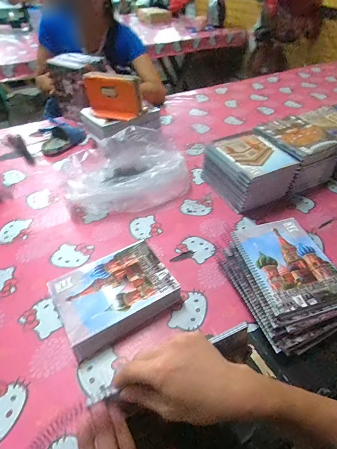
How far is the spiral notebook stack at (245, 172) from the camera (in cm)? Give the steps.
Edge pixels: (203, 166), (299, 166)
True span ~ 25.6 cm
Span in pixels = 299 - 203 = 96 px
Focal length ~ 300 px
Distance = focal length * true span / span in pixels = 300 * 25.6 / 96 = 80.0 cm
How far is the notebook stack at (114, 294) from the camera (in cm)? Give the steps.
Edge pixels: (62, 324), (170, 272)
True span ~ 22.3 cm
Span in pixels = sqrt((170 - 62)**2 + (324 - 272)**2) = 120 px
Distance = focal length * true span / span in pixels = 300 * 22.3 / 120 = 55.8 cm
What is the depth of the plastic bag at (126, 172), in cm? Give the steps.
Edge pixels: (65, 197), (184, 157)
True span ~ 33.3 cm
Span in pixels = sqrt((184 - 65)**2 + (197 - 157)**2) = 126 px
Distance = focal length * true span / span in pixels = 300 * 33.3 / 126 = 79.3 cm
